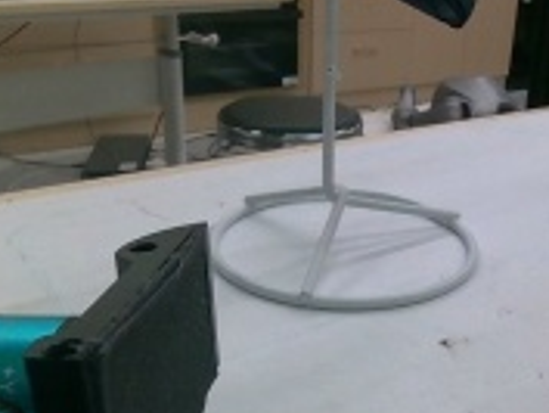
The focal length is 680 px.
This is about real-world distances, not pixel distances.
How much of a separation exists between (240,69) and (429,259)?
2.754 metres

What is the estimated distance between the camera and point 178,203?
1.335 ft

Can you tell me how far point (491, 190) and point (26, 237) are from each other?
0.896 feet

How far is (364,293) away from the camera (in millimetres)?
303

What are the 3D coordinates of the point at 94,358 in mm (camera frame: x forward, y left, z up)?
(71, 18, -15)

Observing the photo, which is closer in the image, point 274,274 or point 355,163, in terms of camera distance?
point 274,274

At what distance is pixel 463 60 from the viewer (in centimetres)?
345.0

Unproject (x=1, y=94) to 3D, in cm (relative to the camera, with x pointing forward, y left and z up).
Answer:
(180.4, 66.2, 27.3)

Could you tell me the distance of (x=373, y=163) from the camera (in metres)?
0.477

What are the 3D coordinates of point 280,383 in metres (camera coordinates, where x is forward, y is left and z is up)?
(0.243, -0.003, -0.064)

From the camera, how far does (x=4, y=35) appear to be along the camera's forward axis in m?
2.423

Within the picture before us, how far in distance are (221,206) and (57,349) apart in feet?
1.088

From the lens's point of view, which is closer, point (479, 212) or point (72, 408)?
point (72, 408)

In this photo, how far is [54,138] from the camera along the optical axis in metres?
2.687

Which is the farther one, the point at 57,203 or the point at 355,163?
the point at 355,163

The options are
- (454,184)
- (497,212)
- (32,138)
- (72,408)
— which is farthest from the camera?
(32,138)

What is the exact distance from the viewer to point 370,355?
0.257 metres

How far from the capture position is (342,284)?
312 millimetres

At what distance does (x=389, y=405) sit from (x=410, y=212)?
0.581ft

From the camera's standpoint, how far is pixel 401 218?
0.386 metres

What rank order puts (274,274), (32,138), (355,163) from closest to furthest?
(274,274) → (355,163) → (32,138)

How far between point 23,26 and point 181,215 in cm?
227.4

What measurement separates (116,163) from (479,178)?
2.029m
